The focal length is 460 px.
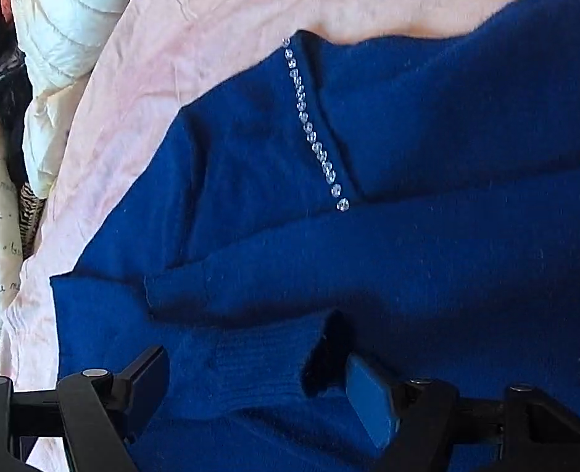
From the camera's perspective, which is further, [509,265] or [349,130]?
[349,130]

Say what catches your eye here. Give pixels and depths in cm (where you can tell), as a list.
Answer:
- cuff (255, 358)
- blue sweater (476, 267): 13.9 cm

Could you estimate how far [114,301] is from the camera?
0.976 feet

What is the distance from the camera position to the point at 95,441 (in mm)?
66

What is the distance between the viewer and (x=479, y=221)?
0.142 metres

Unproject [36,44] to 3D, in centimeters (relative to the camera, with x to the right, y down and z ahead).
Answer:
(-34.5, -26.8, 52.4)

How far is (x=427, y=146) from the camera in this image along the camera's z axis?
0.535ft

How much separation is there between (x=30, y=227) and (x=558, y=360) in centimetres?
81.3

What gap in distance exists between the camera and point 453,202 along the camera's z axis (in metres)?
0.149

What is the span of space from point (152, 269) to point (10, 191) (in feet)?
2.012

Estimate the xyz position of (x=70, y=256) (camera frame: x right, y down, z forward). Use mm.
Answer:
(-226, 21, 435)

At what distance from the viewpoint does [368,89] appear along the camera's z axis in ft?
0.621

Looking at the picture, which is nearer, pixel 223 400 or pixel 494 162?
pixel 494 162

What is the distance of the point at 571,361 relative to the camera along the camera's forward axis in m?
0.112

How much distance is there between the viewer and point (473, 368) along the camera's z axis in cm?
13.4

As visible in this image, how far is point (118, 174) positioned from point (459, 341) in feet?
1.018

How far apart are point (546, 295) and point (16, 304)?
0.604 meters
